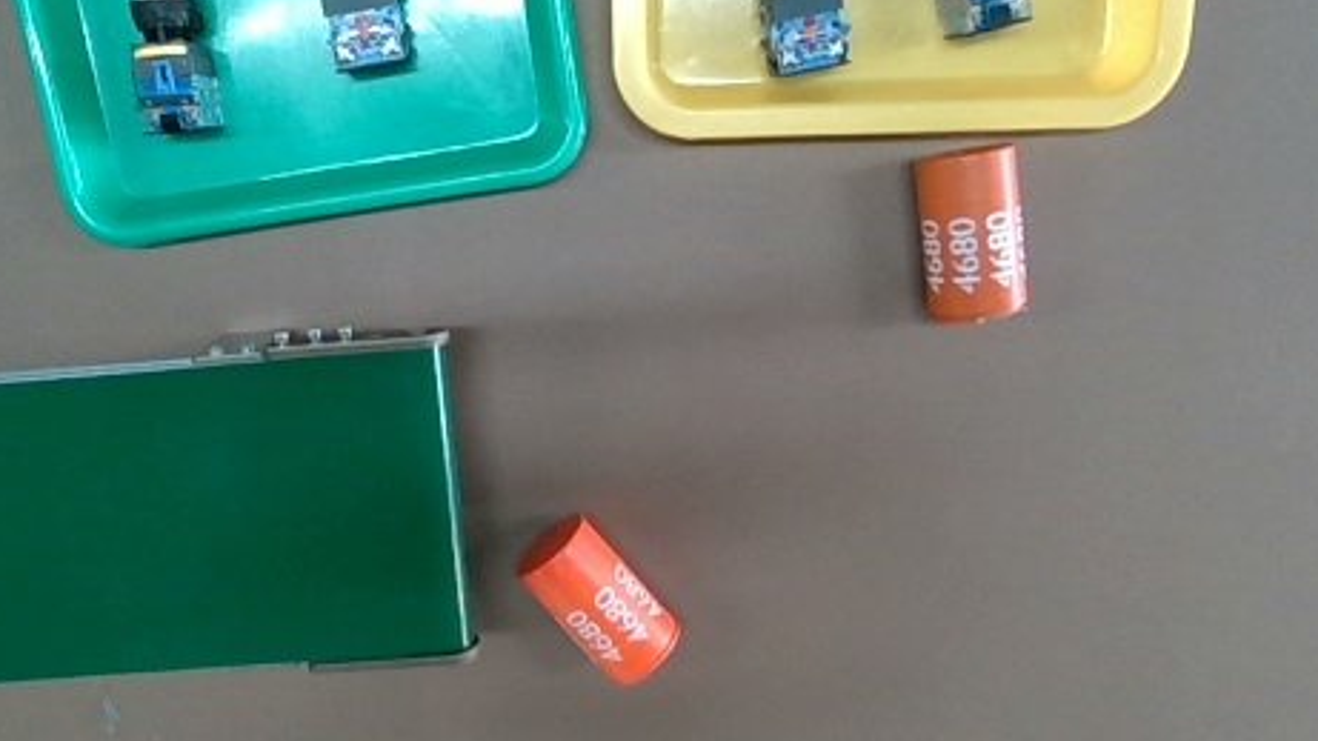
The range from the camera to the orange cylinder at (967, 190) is 51.4 centimeters.
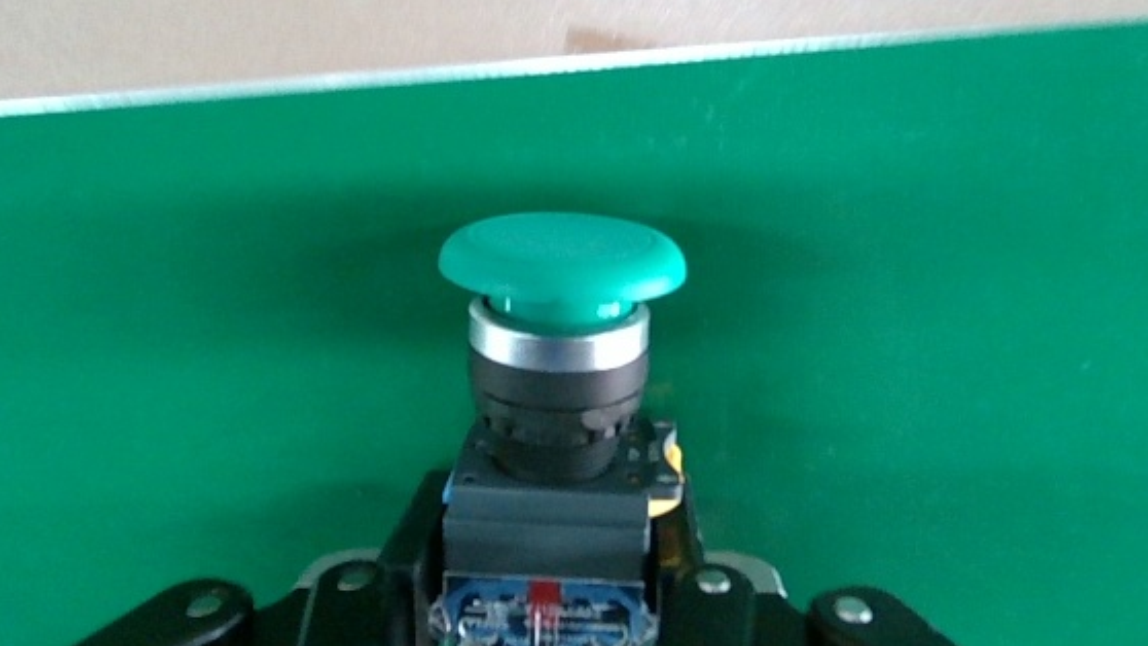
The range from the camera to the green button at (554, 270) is 12.7 centimeters.
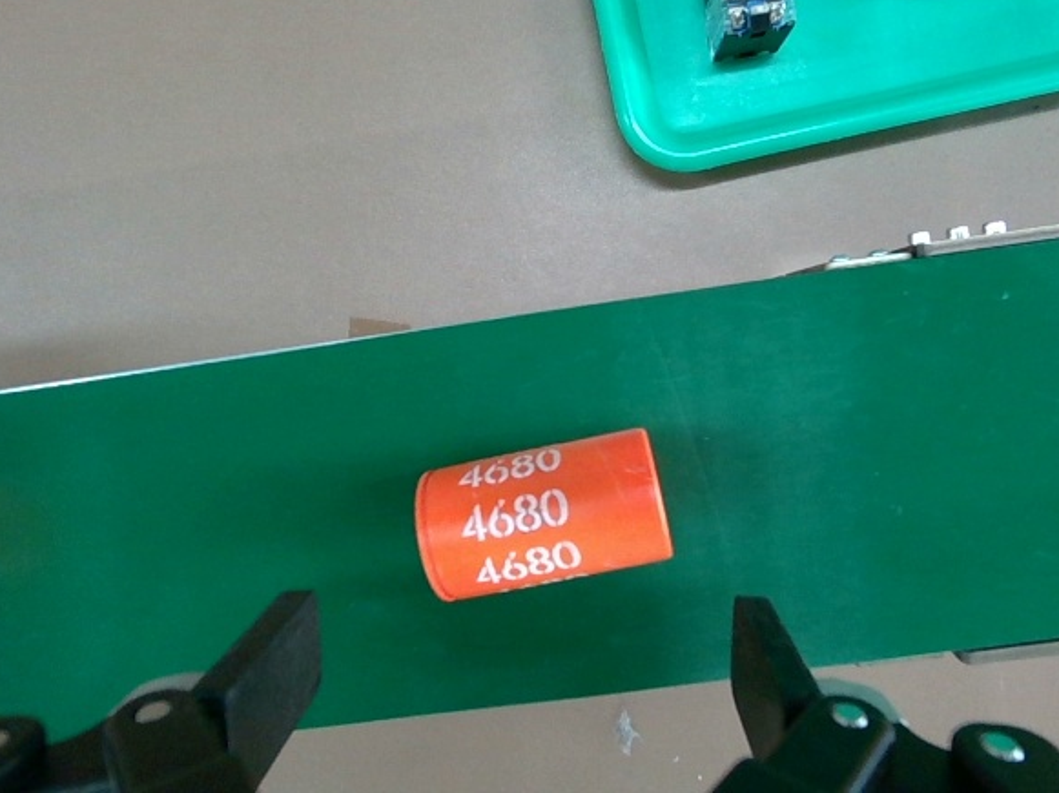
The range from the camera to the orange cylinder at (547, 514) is 19.5 centimeters.
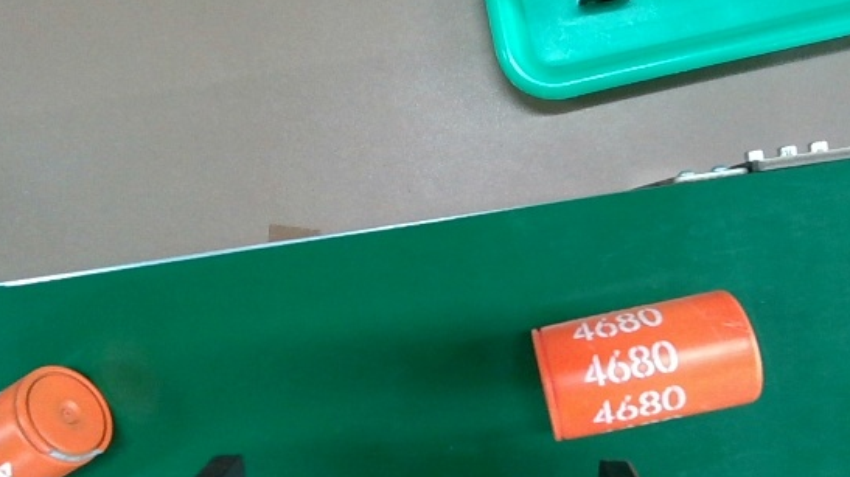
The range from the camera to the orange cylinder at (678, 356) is 21.5 centimeters.
